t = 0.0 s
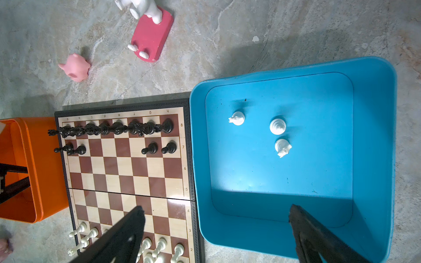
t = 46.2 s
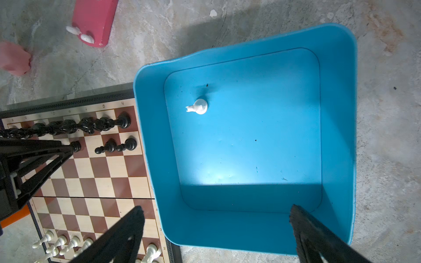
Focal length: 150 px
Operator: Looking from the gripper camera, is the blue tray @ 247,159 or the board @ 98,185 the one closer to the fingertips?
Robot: the blue tray
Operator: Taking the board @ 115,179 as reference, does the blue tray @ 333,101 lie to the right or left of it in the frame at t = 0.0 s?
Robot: right
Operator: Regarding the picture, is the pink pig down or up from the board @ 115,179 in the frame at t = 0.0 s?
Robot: up
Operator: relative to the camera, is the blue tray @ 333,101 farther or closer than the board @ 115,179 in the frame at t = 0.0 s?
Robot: closer
